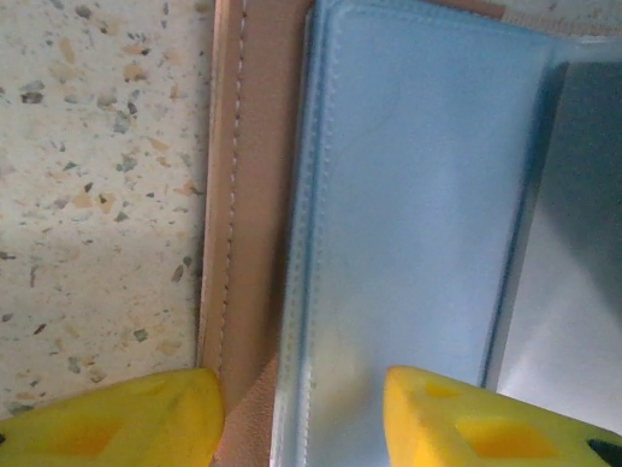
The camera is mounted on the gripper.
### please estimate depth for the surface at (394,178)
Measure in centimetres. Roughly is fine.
The camera is 8 cm from the surface at (394,178).

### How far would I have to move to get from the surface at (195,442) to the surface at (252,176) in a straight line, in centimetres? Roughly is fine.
I'd say 5 cm.

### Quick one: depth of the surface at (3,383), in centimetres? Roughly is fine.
Its depth is about 7 cm.

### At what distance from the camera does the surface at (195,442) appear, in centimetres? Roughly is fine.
About 9 cm.

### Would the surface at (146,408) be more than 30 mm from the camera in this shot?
yes

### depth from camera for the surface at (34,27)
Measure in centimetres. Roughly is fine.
The depth is 6 cm.

